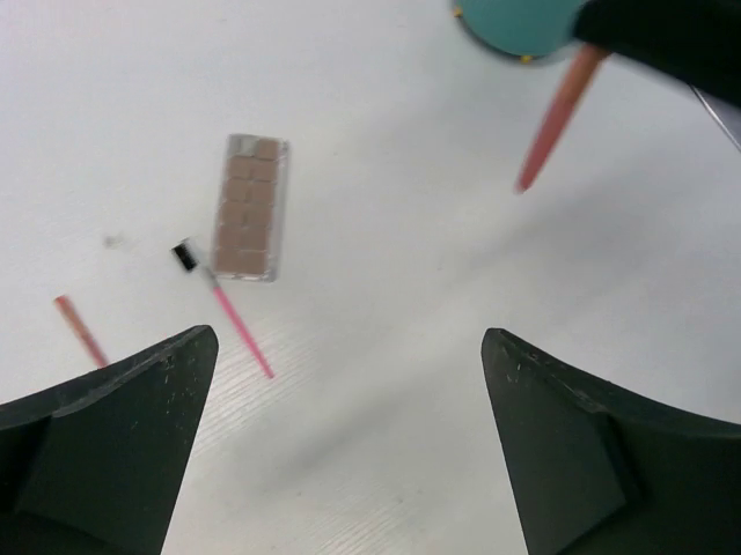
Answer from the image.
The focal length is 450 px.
- sideways move to the thin red-orange stick at <591, 57>: 84mm to the right
- axial distance tip to the thin red-orange stick at <591, 57>: 80mm
